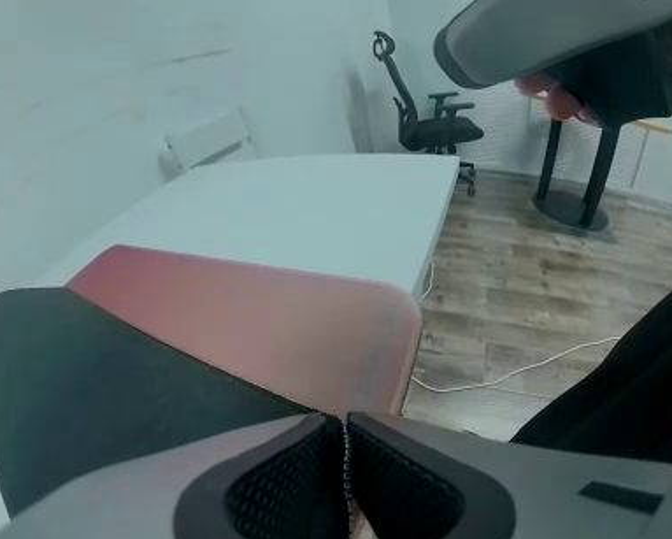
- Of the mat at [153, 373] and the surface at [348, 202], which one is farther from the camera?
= surface at [348, 202]
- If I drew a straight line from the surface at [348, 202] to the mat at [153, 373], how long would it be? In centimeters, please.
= 24.1
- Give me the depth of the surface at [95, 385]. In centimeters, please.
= 13.4
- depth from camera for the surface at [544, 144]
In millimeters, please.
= 1892
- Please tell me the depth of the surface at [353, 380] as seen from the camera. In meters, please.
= 0.126
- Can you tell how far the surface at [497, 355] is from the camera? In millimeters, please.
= 873
